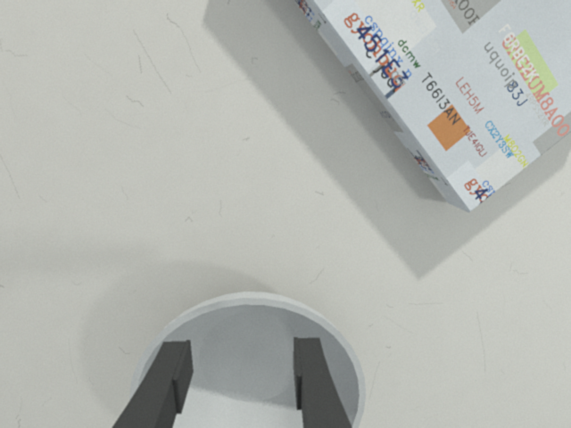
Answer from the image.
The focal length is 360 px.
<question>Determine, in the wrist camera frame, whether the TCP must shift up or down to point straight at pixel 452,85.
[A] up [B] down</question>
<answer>A</answer>
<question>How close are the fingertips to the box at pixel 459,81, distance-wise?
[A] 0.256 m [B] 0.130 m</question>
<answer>B</answer>
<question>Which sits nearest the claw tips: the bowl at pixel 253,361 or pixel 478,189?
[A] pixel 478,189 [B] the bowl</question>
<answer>B</answer>
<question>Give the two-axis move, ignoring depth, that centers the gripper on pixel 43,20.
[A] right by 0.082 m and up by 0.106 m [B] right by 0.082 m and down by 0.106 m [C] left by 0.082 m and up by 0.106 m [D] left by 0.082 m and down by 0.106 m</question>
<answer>C</answer>
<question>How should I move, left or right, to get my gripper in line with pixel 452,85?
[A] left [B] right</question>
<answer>B</answer>
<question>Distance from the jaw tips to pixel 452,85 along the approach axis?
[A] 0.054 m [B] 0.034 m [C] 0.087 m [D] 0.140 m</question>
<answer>A</answer>
